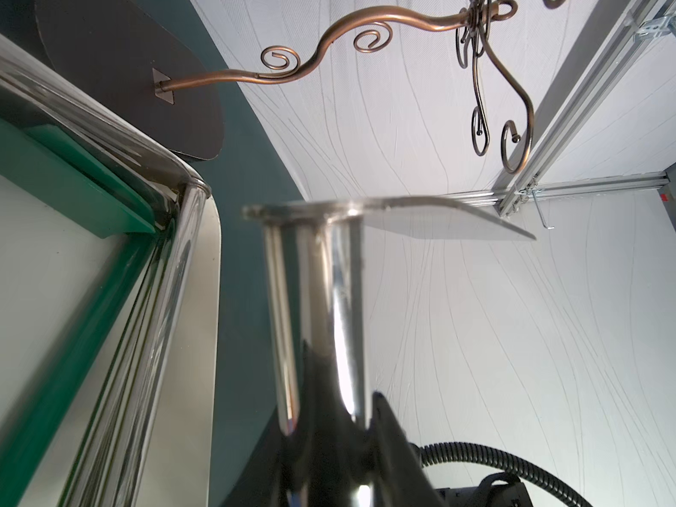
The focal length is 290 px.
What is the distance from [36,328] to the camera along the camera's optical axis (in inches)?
7.18

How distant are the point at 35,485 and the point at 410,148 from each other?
718mm

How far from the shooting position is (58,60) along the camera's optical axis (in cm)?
18.8

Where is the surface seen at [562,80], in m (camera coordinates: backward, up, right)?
(-0.524, 0.296, 0.407)

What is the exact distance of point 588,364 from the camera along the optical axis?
72.8 cm

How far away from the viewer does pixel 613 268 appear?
780 mm

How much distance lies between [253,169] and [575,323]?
0.854 metres

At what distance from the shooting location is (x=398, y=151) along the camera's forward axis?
684mm

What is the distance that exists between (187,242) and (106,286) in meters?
0.070

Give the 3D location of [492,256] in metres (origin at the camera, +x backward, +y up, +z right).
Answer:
(-0.825, -0.006, 0.434)

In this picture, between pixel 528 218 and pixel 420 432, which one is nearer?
pixel 420 432

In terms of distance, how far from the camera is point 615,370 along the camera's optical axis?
0.718 m

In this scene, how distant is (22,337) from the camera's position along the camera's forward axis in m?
0.175

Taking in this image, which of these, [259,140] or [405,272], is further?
[405,272]

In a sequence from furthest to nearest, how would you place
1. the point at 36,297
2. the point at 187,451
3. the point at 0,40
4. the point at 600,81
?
the point at 600,81 → the point at 187,451 → the point at 36,297 → the point at 0,40

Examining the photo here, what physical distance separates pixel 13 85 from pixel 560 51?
0.675 meters

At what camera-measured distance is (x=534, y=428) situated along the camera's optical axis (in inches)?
27.75

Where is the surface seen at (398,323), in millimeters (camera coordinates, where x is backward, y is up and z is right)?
(-801, -179, 164)

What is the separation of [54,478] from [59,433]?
0.112 feet

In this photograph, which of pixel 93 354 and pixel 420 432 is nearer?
pixel 93 354

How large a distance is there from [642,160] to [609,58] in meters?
0.458

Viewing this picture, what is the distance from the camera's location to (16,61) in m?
0.125

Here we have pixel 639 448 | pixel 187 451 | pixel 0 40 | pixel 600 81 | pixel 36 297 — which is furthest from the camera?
pixel 639 448
